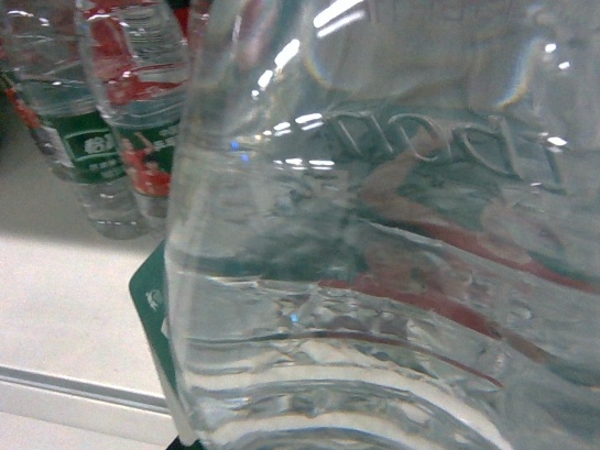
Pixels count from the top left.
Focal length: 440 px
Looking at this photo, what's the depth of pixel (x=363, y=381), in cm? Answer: I'd estimate 10.9 centimetres.
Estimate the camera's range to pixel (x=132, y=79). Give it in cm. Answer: Pixel (x=132, y=79) sits about 26.5 centimetres away.
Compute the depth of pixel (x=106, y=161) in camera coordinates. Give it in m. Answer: Its depth is about 0.329 metres.
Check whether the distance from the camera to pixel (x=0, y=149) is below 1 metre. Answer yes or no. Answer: Yes.
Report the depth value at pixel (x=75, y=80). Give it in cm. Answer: The camera is 29.3 centimetres from pixel (x=75, y=80).
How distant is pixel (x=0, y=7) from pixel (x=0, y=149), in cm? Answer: It's about 28.0 centimetres.
